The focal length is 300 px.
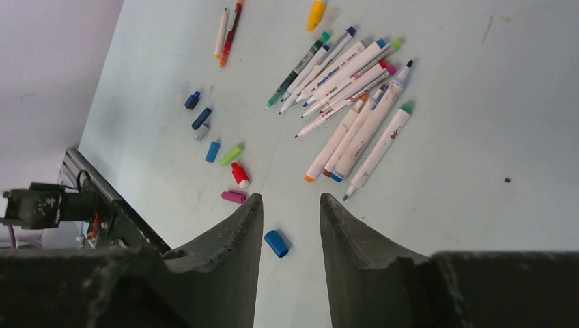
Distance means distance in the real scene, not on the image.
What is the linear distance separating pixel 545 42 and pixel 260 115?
0.30m

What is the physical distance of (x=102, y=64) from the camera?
0.84m

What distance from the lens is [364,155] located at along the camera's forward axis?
0.31 m

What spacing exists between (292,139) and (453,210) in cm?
19.2

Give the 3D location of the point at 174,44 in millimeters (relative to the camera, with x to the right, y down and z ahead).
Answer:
(-230, -235, 570)

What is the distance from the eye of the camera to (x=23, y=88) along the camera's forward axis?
0.73 metres

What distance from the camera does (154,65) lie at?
606mm

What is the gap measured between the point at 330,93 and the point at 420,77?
0.10 meters

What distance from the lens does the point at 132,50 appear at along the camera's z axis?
2.232ft

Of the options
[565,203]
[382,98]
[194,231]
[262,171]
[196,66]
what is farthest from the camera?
[196,66]

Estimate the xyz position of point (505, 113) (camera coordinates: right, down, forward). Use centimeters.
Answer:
(17.4, -4.1, 23.7)

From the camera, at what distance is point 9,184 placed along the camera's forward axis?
782mm

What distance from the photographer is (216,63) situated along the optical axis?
47.9cm

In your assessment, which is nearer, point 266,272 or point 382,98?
point 382,98

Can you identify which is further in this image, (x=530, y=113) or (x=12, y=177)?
(x=12, y=177)

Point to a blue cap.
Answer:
(276, 243)

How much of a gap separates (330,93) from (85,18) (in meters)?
0.80

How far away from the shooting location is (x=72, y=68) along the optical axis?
2.592ft
